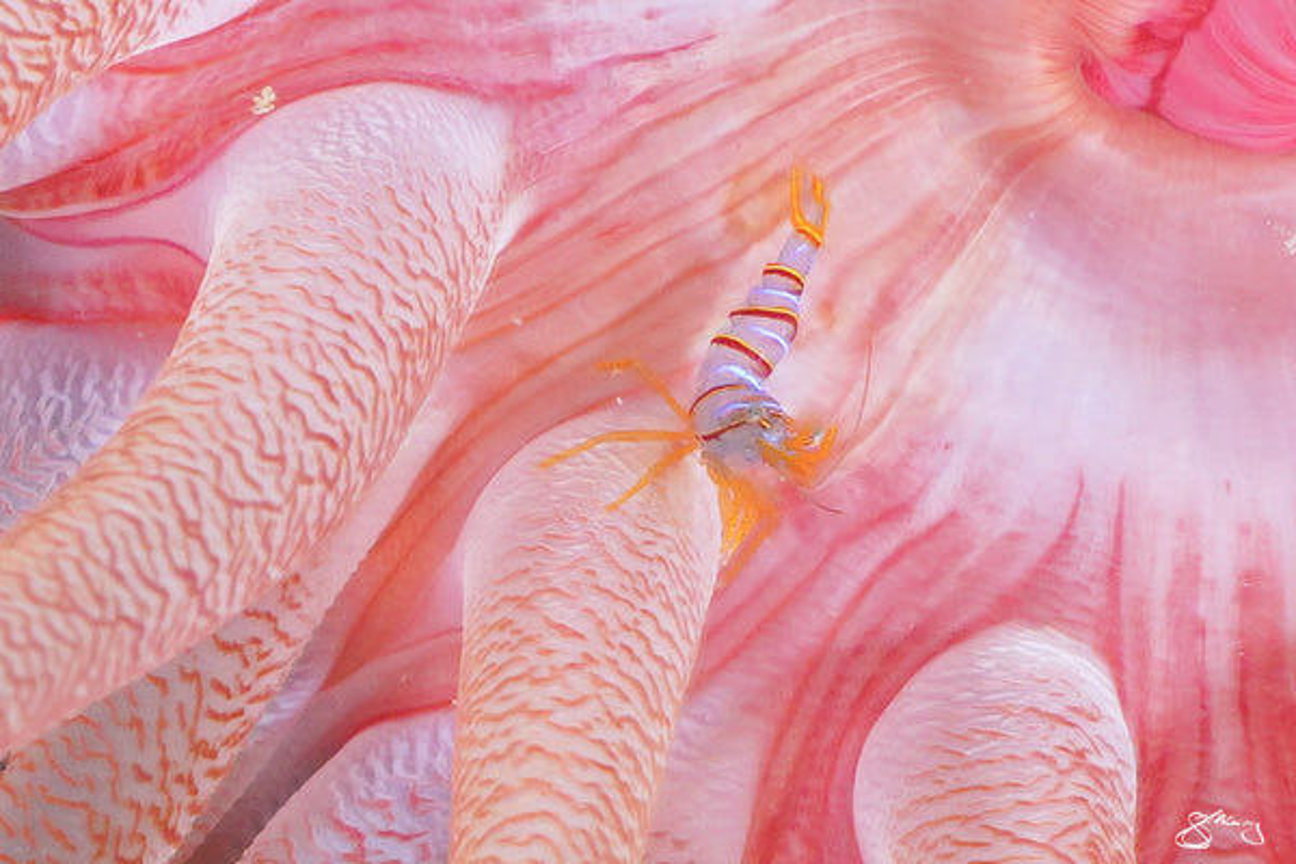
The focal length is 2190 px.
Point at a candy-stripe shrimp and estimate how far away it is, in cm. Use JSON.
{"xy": [741, 396], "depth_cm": 16.2}
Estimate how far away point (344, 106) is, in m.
0.157
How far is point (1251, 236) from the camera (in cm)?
16.8
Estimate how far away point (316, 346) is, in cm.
14.1
